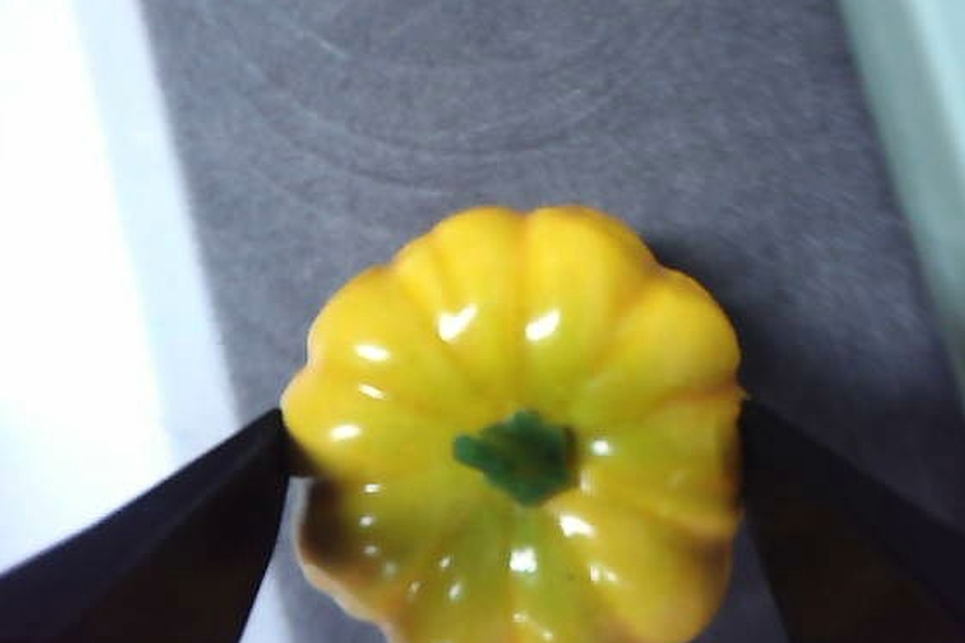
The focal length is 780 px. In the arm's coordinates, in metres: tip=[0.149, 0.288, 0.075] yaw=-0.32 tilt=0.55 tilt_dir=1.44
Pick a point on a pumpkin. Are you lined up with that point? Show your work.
Pumpkin: pixel (517, 335)
Where the gripper would land: (517, 433)
Error right in the picture ≈ 0.002 m
Error up in the picture ≈ 0.014 m
Picture right, in the arm's axes = (cos(yaw), sin(yaw)) = (cos(-0.32), sin(-0.32)) = (0.949, -0.315)
Picture up, in the arm's axes = (-sin(yaw), cos(yaw)) = (0.315, 0.949)
Move = error right × picture right + error up × picture up = 0.002 × (0.949, -0.315) + 0.014 × (0.315, 0.949) = (0.006, 0.013) m
New position = tip + move = (0.149, 0.288) + (0.006, 0.013) = (0.155, 0.301) m
Length of the move = √(0.006² + 0.013²) = 0.014 m
Lined up (within 0.02 m)? 0.014 < 0.02, so yes
